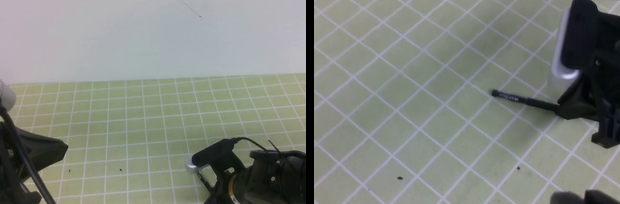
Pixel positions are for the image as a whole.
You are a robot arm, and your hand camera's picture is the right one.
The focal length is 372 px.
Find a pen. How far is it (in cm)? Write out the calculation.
Position in the image: (524, 101)
Edges: (491, 93), (558, 108)
Span in pixels = sqrt((558 - 491)^2 + (108 - 93)^2) = 69 px
True span: about 8.5 cm
Depth = focal length * true span / span in pixels = 372 * 8.5 / 69 = 45.8 cm
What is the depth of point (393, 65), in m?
0.508
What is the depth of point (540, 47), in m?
0.528
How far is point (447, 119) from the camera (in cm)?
47.0
